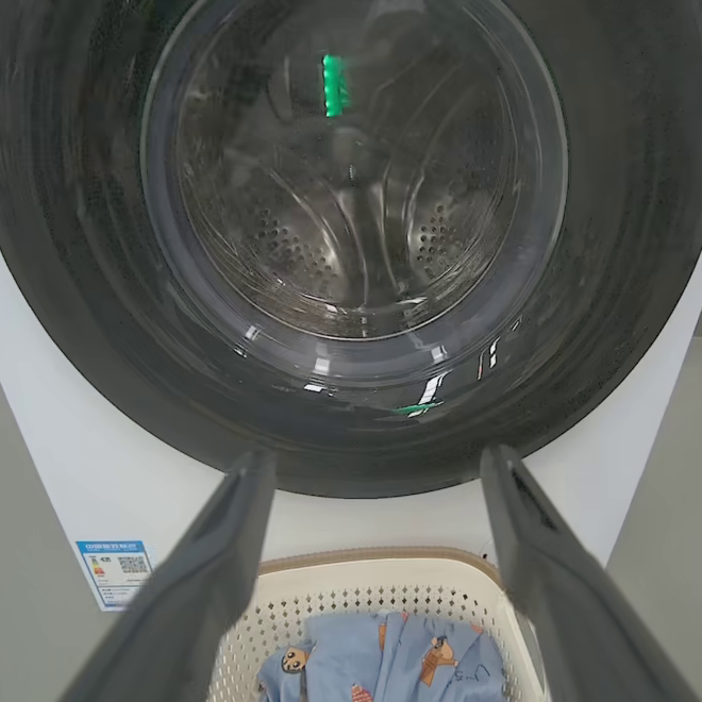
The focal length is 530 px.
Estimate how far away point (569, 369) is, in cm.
40.8
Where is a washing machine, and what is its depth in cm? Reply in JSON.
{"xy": [335, 221], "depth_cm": 42.1}
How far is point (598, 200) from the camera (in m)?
0.357
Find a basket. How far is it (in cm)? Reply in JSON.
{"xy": [420, 581], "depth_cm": 52.3}
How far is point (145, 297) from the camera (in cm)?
37.8
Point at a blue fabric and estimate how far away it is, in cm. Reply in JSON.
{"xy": [401, 673], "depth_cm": 44.2}
